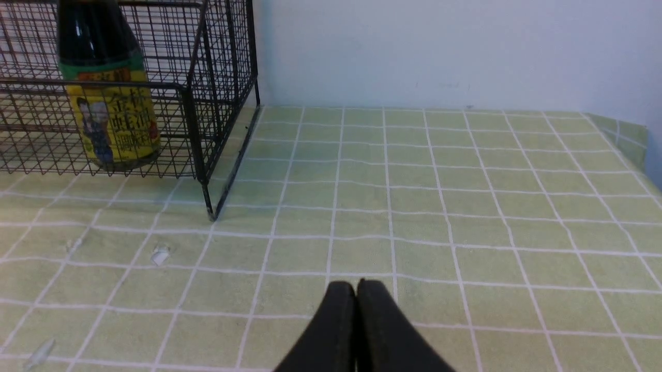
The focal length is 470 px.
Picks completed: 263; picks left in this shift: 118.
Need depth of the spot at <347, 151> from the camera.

Approx. 49.4 cm

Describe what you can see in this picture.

A pale tiled surface with light grout lines fills most of the view, with a plain light wall behind it. At the upper left there is a black wire mesh rack or basket with a dark bottle with a yellow label behind the mesh. A dark pointed shape, likely the gripper, sticks up from the bottom edge.

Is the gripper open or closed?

The gripper looks closed, with its tips together.

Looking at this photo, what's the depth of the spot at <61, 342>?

Approx. 29.2 cm

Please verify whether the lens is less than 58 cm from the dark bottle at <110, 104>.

Yep

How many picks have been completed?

263 picks have been completed.

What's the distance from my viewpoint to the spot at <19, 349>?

Approx. 28.7 cm

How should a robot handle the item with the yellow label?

Grip its sides gently and keep it upright.

